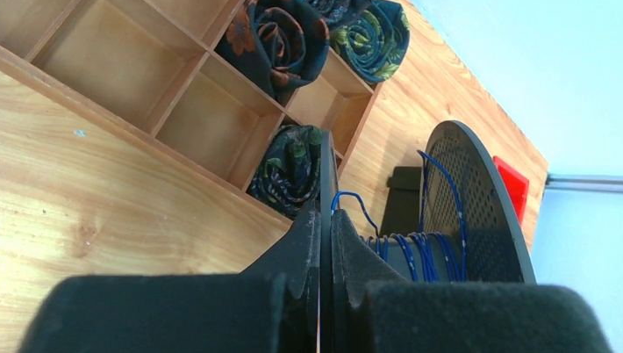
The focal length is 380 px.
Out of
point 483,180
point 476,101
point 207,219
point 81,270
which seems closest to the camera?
point 483,180

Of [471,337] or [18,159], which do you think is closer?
[471,337]

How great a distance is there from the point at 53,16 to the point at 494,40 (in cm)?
52.8

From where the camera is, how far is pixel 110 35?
0.300 metres

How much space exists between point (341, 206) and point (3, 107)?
1.062 feet

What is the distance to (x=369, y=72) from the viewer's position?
0.405 m

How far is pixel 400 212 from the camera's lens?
1.565 ft

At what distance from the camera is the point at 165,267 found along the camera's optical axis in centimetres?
33.6

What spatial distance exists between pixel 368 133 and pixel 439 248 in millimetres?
320

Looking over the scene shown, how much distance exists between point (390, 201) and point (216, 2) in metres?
0.311

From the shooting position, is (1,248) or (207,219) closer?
(1,248)

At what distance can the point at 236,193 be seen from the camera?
32.2 centimetres

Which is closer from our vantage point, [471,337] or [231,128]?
[471,337]

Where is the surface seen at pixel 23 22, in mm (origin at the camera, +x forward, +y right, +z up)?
(266, -199, 107)

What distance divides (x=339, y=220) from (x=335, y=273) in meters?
0.042

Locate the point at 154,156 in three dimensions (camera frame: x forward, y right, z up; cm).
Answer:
(32.6, -13.2, 1.7)

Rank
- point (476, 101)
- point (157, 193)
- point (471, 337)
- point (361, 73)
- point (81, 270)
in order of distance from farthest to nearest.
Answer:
point (476, 101) → point (361, 73) → point (157, 193) → point (81, 270) → point (471, 337)

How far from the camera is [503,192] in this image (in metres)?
0.131

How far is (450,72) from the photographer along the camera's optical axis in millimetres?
582

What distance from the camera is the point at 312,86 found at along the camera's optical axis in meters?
0.419

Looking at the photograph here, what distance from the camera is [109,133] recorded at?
1.005ft

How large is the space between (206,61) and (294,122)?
0.092 meters

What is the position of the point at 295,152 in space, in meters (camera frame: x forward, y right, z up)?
(0.333, -0.014, 0.021)
